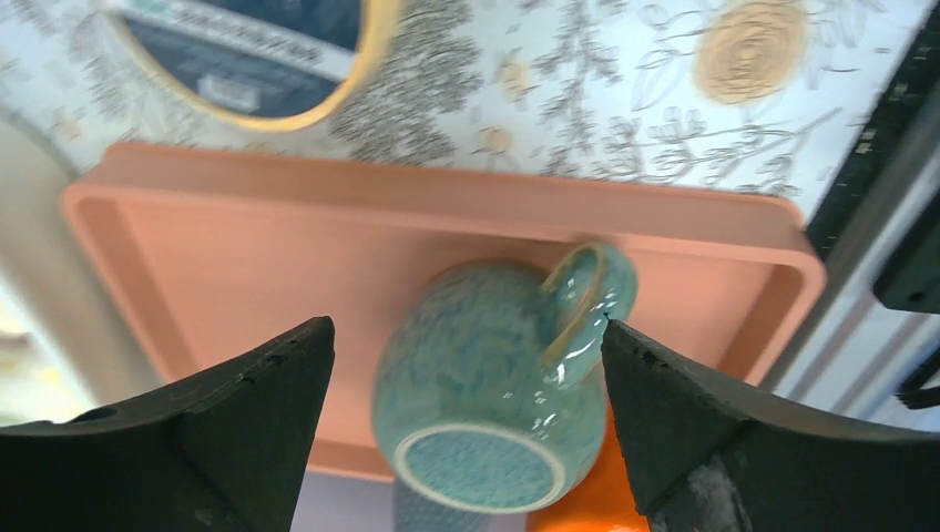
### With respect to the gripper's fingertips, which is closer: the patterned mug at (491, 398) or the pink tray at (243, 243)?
the patterned mug

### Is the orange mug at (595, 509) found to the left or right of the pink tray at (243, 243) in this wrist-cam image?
right

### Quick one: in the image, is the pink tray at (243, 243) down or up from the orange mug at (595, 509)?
up

